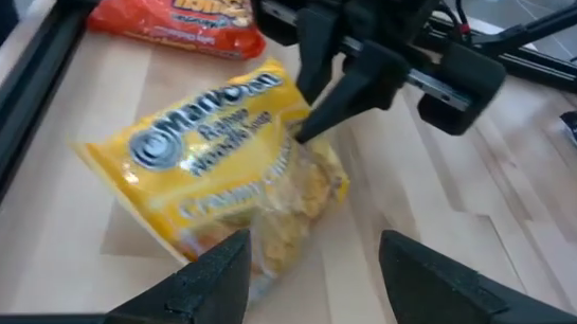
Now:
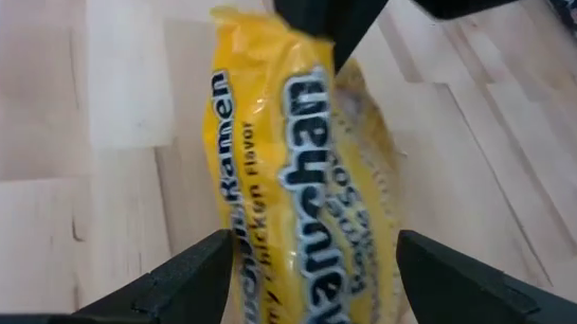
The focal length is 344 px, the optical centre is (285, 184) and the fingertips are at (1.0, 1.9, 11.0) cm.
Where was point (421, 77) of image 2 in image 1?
[465, 207]
